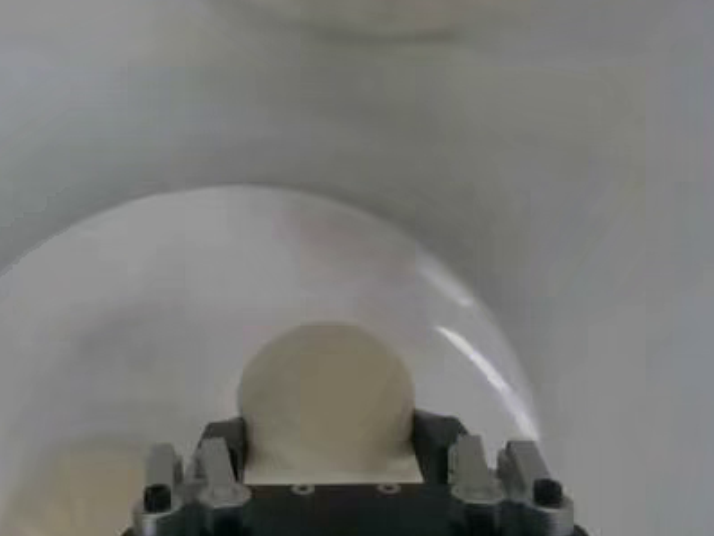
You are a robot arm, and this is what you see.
the spot at pixel x=103, y=11 z distance from camera:
10.6 inches.
the spot at pixel x=427, y=274 camera distance:
11.3 inches.
the spot at pixel x=572, y=416 vs the spot at pixel x=222, y=378 closest:
The spot at pixel x=222, y=378.
larger camera distance the spot at pixel x=585, y=155 or the spot at pixel x=292, y=134:
The spot at pixel x=585, y=155.
estimated depth of the spot at pixel x=515, y=222:
13.2 inches.
